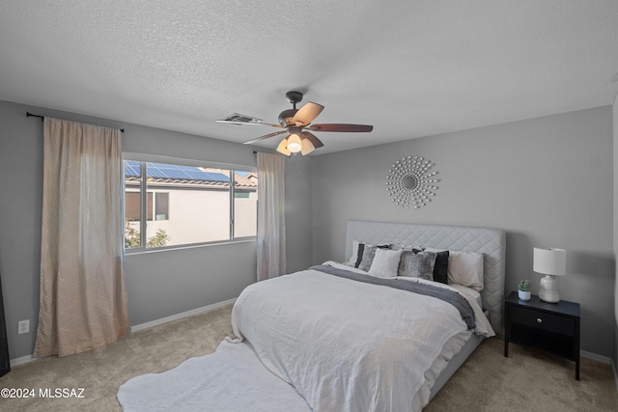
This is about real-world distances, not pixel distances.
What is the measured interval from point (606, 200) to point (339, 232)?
328 cm

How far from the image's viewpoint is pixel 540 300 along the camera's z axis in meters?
2.77

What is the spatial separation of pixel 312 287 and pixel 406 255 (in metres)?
1.25

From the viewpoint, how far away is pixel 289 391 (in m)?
2.17

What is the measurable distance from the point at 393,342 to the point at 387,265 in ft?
5.19

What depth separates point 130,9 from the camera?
138 cm

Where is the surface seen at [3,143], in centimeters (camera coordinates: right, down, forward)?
(-279, -57, 257)

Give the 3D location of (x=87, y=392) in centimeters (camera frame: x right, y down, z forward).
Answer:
(-175, 148, 222)

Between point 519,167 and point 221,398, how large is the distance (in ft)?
12.1

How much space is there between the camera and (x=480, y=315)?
274cm

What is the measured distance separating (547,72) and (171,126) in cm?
368

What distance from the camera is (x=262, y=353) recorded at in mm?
2520

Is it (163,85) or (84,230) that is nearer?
(163,85)

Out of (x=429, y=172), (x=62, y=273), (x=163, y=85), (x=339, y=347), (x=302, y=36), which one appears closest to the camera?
(x=302, y=36)

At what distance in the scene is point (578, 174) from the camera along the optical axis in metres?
2.79

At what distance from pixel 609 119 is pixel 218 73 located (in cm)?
353

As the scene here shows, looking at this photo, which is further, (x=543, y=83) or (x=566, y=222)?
(x=566, y=222)

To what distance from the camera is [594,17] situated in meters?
1.43

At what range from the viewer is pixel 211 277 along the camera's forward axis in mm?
4027

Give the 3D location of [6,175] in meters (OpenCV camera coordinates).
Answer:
(-2.78, -0.28, 2.58)

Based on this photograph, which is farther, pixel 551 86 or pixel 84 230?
pixel 84 230

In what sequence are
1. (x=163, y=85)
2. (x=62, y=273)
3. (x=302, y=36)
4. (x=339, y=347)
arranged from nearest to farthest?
(x=302, y=36) < (x=339, y=347) < (x=163, y=85) < (x=62, y=273)

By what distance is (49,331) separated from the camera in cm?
272
